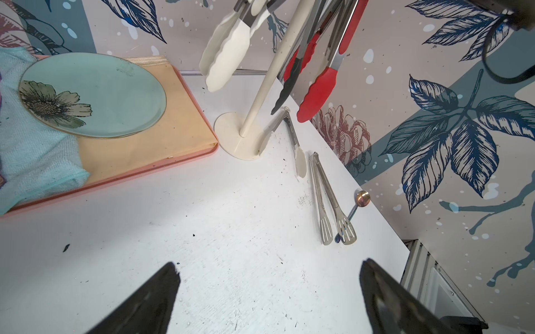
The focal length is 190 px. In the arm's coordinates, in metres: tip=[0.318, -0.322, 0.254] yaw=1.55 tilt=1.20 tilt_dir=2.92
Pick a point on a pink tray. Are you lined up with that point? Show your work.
Pink tray: pixel (145, 170)
Where the gripper would land if lowered straight down: (187, 305)
Offset right in the picture ≈ -0.116 m
Offset up in the picture ≈ 0.172 m
Picture right, in the arm's axes = (cos(yaw), sin(yaw)) = (cos(1.55), sin(1.55)) = (0.021, 1.000)
Picture up, in the arm's axes = (-sin(yaw), cos(yaw)) = (-1.000, 0.021)
Move = offset right × picture right + offset up × picture up = -0.116 × (0.021, 1.000) + 0.172 × (-1.000, 0.021) = (-0.174, -0.112) m
New position = tip + move = (0.318, -0.322) + (-0.174, -0.112) = (0.144, -0.434) m
Length of the move = √((-0.174)² + (-0.112)²) = 0.207 m
Lined up (within 0.02 m)? 0.207 ≥ 0.02, so no
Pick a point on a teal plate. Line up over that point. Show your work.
Teal plate: pixel (110, 92)
Where the gripper would land if lowered straight down: (187, 305)
Offset right in the picture ≈ -0.222 m
Offset up in the picture ≈ 0.302 m
Picture right, in the arm's axes = (cos(yaw), sin(yaw)) = (cos(1.55), sin(1.55)) = (0.021, 1.000)
Picture up, in the arm's axes = (-sin(yaw), cos(yaw)) = (-1.000, 0.021)
Move = offset right × picture right + offset up × picture up = -0.222 × (0.021, 1.000) + 0.302 × (-1.000, 0.021) = (-0.307, -0.216) m
New position = tip + move = (0.318, -0.322) + (-0.307, -0.216) = (0.011, -0.538) m
Length of the move = √((-0.307)² + (-0.216)²) = 0.375 m
Lined up already (within 0.02 m)? 0.375 ≥ 0.02, so no
